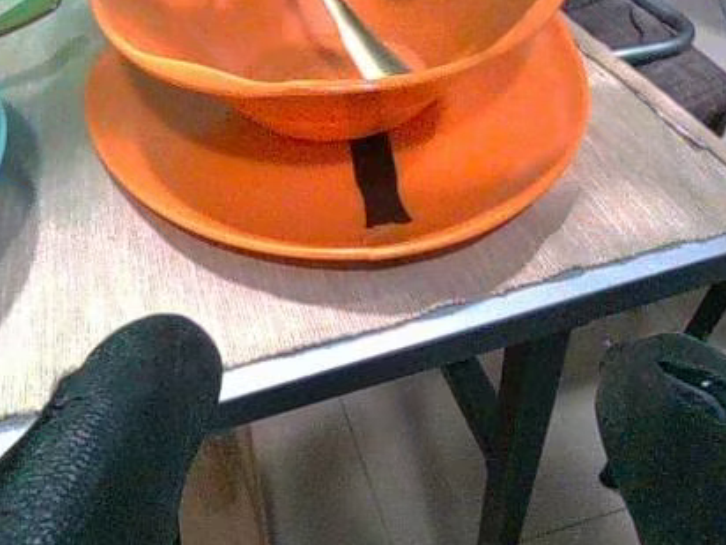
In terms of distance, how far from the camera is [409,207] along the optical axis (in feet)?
0.870

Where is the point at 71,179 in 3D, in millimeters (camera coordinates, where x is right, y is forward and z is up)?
(-118, 289, 38)

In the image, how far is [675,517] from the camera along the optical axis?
0.080m

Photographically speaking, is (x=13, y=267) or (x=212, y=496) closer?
(x=13, y=267)

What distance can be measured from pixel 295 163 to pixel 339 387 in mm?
99

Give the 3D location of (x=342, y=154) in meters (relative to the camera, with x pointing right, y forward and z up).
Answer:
(-0.008, 0.290, 0.047)

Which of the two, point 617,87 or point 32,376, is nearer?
point 32,376

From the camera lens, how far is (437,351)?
238mm

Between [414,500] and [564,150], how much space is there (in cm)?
66.2

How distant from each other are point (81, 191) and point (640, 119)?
23.2cm

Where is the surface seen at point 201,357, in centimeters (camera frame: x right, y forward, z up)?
(-2.2, 9.6, -1.1)

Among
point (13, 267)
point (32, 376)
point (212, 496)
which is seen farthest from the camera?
point (212, 496)

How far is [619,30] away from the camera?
2.954 ft

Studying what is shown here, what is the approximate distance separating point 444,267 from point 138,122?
14.5 cm

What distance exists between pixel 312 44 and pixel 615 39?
2.181ft

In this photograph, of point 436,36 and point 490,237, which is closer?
point 490,237

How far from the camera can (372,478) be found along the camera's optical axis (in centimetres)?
86.3

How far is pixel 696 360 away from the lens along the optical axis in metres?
0.087

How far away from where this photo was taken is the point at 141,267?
255 millimetres

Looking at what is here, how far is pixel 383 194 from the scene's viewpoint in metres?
0.271

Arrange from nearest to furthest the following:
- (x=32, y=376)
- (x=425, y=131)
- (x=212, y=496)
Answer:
(x=32, y=376), (x=425, y=131), (x=212, y=496)

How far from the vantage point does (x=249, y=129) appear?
303mm

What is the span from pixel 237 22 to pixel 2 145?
0.128 meters
